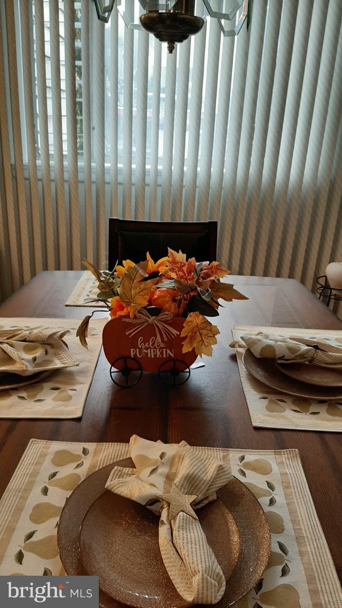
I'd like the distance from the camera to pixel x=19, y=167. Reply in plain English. From where the picture was taken, pixel x=19, y=167 is about 329.5 centimeters away.
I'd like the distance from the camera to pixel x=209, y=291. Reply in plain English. From where the picture was taken, pixel x=209, y=291 is about 140.5 centimeters away.
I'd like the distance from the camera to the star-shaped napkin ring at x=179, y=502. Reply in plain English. From where the picture was taken, the star-shaped napkin ring at x=179, y=502 is about 104.4 centimeters away.
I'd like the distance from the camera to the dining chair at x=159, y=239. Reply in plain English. From where the picture was taken, the dining chair at x=159, y=239 is about 235.7 centimeters away.
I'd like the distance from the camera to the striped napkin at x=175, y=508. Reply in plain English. From where the picture was taken, the striped napkin at x=175, y=508 is about 103.3 centimeters away.
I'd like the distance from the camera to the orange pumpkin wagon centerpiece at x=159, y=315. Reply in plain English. From where the picture was taken, the orange pumpkin wagon centerpiece at x=159, y=315 is about 141.2 centimeters away.
